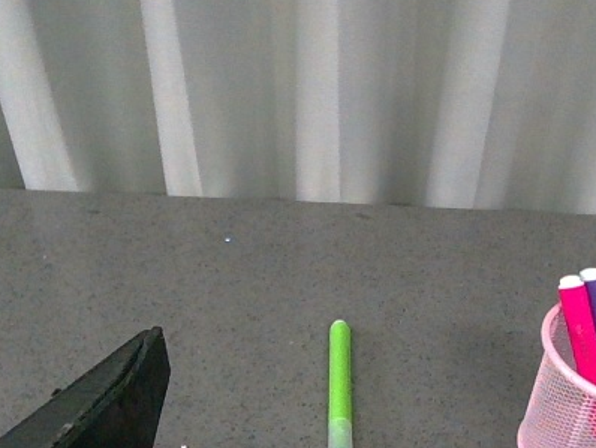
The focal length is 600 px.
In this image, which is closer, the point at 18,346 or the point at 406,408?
the point at 406,408

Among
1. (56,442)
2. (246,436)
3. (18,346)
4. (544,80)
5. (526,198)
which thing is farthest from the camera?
(526,198)

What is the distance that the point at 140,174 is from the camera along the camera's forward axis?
0.723 m

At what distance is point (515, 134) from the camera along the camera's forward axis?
620 millimetres

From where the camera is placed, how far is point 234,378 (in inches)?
17.40

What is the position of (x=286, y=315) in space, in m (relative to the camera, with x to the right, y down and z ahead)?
(-0.009, 0.076, 0.503)

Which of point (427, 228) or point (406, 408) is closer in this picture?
point (406, 408)

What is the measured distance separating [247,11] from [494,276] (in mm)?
355

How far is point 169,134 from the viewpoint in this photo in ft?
2.087

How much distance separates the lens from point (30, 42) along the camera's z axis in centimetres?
59.1

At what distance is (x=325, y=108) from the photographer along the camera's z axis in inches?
23.58

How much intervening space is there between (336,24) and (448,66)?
125 millimetres

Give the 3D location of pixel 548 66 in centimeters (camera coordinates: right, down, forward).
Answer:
(25.9, -16.3, 59.8)

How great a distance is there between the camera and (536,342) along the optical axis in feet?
1.541

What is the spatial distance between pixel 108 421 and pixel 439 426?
0.360 meters

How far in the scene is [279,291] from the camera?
1.735ft

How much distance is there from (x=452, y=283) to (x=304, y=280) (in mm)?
135

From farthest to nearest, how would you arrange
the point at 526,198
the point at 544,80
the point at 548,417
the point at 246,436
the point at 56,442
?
the point at 526,198
the point at 544,80
the point at 246,436
the point at 548,417
the point at 56,442

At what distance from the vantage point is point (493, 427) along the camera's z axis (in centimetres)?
39.8

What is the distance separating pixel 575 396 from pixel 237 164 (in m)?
0.455

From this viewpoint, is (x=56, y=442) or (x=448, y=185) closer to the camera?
(x=56, y=442)

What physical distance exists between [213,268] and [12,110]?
277 mm

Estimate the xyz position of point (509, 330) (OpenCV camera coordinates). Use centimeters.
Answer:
(17.6, 8.8, 48.3)
